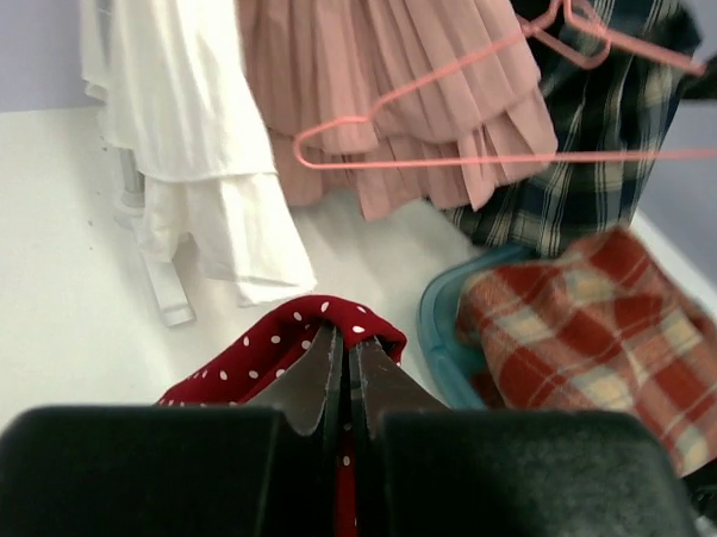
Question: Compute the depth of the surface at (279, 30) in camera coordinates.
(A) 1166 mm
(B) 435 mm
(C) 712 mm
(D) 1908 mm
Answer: B

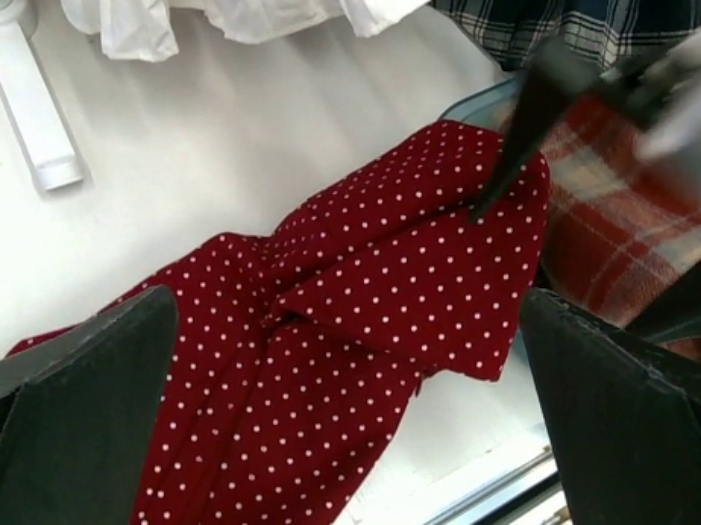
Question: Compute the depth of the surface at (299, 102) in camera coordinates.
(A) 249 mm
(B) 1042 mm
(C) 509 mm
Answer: C

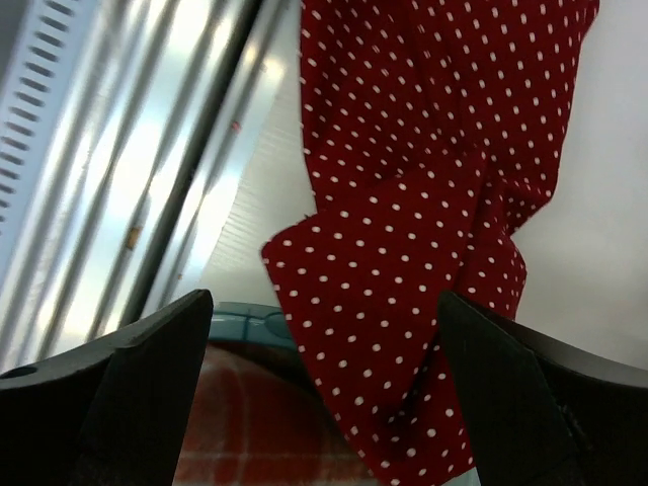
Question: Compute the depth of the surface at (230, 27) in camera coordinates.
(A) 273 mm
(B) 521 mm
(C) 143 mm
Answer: A

